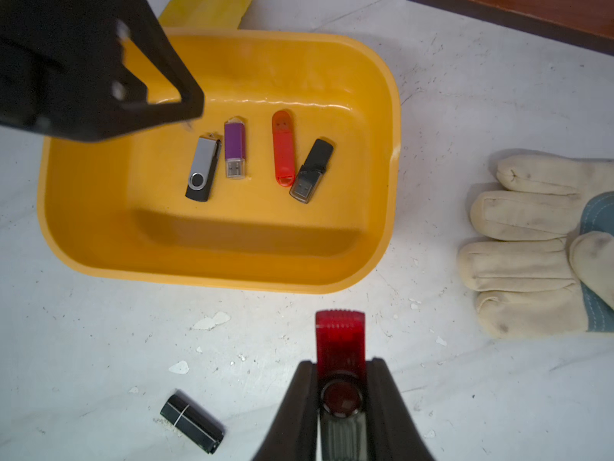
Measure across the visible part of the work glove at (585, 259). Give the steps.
Real span ≈ 13.2 cm
Endpoints: (585, 162), (585, 330)
Apparent span = 330 - 162 = 168 px
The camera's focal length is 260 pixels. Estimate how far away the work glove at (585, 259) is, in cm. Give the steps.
Depth = focal length × real span / apparent span = 260 × 13.2 / 168 = 20.4 cm
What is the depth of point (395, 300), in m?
0.231
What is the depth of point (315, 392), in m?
0.081
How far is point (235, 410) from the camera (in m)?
0.230
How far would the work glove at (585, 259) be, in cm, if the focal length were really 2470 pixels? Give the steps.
Depth = focal length × real span / apparent span = 2470 × 13.2 / 168 = 194.1 cm
